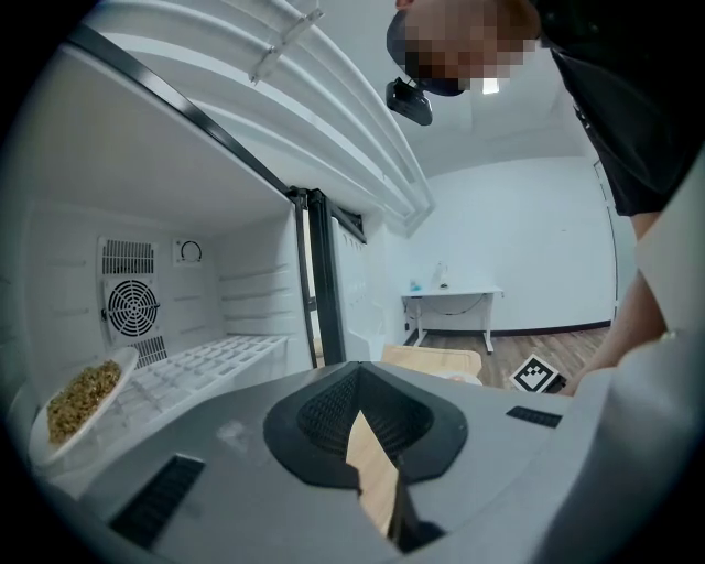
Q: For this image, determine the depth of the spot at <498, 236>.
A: Its depth is about 1.8 meters.
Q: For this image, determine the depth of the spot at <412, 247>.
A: Its depth is about 2.5 meters.
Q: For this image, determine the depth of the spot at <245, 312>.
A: Its depth is about 0.3 meters.
